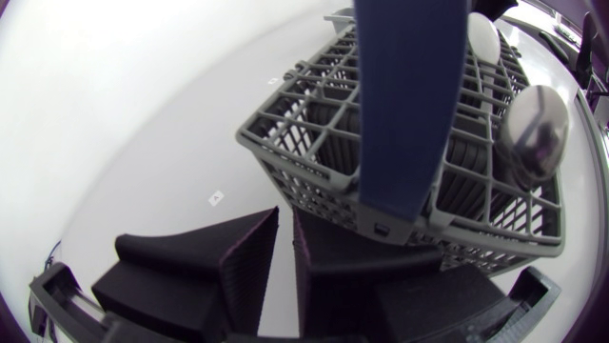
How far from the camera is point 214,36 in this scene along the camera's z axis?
50.3cm

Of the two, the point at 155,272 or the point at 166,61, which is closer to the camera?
the point at 155,272

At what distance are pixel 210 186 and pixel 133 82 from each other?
1.260 ft

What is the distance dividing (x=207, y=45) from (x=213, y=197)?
18.18 inches

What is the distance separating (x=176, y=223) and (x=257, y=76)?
12.02 inches

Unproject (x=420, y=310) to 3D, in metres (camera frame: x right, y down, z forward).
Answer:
(0.025, 0.031, 0.030)

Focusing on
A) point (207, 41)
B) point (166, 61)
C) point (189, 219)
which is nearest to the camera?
point (189, 219)

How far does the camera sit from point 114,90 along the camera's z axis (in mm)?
358

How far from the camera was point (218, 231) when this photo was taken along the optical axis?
64 mm

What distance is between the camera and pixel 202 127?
343 mm

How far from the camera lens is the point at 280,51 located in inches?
18.10

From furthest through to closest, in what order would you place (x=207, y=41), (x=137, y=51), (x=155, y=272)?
(x=207, y=41)
(x=137, y=51)
(x=155, y=272)

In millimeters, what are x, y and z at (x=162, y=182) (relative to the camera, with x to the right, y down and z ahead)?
(-202, 41, 282)

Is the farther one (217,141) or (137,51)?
(137,51)

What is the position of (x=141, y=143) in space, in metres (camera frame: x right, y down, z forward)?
(-0.345, -0.027, 0.393)

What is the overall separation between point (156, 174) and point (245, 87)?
0.226 m

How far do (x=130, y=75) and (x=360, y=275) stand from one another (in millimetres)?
571

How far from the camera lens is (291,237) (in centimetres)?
18.1

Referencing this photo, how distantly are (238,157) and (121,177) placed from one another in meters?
0.298

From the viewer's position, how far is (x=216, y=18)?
18.94 inches

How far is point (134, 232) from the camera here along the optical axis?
0.765ft

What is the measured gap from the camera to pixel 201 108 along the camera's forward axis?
392mm
